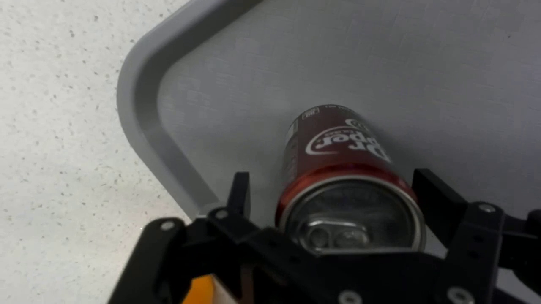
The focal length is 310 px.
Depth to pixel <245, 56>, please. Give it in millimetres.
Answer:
196
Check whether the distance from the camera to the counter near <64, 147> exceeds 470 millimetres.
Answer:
nope
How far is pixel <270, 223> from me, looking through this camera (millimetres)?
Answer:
240
